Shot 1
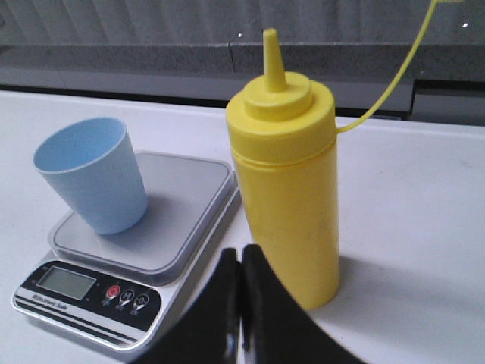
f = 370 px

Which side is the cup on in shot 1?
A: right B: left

B

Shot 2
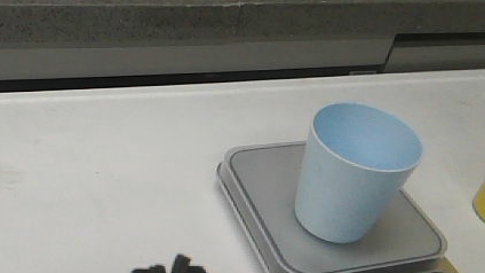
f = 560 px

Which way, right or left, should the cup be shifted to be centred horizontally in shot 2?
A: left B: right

A

